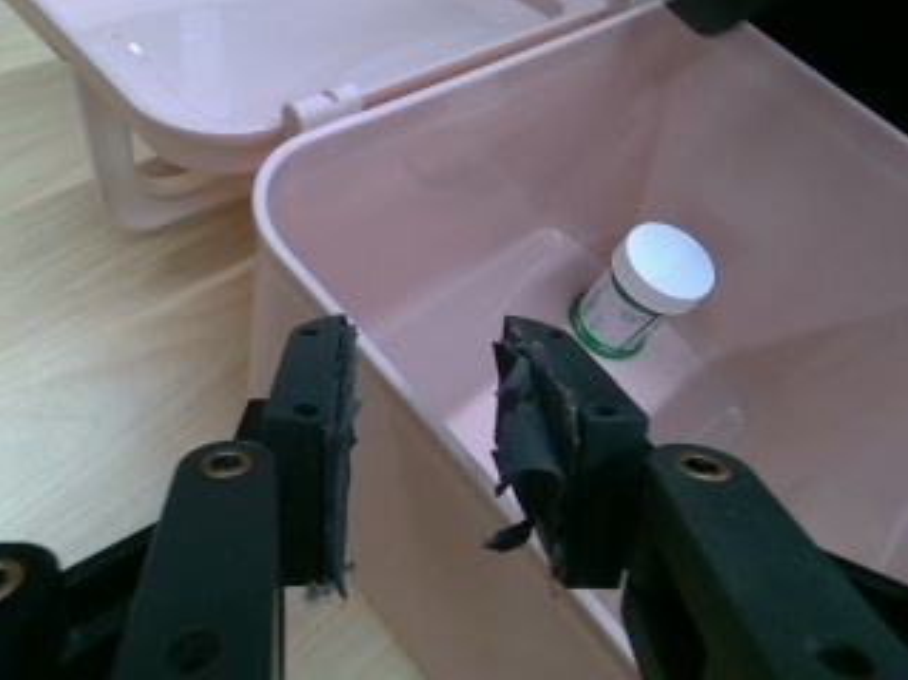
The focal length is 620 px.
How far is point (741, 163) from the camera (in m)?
0.251
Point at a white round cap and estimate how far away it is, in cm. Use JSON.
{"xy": [664, 271], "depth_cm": 25.3}
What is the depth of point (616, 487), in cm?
7.6
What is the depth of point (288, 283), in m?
0.133
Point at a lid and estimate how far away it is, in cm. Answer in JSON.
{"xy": [194, 61], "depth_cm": 21.0}
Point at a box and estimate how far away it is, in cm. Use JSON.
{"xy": [451, 206], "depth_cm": 23.3}
